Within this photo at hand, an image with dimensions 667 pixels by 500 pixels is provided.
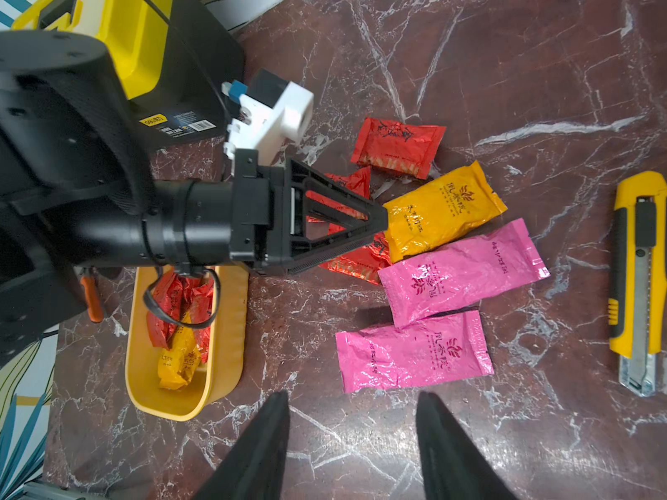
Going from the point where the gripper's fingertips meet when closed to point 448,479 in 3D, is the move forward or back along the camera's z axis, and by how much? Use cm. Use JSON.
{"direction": "back", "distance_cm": 2.8}

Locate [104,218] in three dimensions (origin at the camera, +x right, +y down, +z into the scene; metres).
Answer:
(-0.136, -0.018, 0.176)

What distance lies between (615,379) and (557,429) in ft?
0.19

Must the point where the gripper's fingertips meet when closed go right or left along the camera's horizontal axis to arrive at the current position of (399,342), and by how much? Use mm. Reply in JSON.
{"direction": "right", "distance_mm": 56}

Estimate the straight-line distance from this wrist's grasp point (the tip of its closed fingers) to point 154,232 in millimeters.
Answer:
156

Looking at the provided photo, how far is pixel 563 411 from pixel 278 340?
30.1 centimetres

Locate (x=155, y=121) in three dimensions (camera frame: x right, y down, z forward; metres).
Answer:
(-0.267, -0.182, 0.440)

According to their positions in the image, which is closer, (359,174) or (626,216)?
(626,216)

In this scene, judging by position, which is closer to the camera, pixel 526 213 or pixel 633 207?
pixel 633 207

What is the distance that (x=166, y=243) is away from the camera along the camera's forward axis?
7.23 inches

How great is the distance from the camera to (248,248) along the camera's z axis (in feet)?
0.53

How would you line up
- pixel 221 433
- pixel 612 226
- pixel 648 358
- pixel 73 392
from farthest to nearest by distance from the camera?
1. pixel 73 392
2. pixel 221 433
3. pixel 612 226
4. pixel 648 358

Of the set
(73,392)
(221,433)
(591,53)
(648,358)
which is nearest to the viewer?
(648,358)

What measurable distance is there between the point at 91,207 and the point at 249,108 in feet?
0.39

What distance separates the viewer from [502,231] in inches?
9.76

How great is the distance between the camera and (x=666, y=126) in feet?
0.71

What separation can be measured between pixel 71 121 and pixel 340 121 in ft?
0.95

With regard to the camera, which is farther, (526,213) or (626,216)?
(526,213)

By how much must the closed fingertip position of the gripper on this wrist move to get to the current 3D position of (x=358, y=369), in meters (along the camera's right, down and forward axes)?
(0.018, 0.059, 0.180)

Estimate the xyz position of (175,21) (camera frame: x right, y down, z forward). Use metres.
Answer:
(-0.193, -0.261, 0.353)

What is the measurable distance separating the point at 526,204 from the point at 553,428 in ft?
0.60

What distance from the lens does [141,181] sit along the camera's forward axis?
0.17m

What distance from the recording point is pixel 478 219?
0.836ft

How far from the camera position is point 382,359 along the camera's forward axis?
0.873 ft

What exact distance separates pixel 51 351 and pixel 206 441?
53.3 centimetres

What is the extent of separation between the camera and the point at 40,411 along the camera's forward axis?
646 mm

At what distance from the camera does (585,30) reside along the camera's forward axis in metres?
0.25
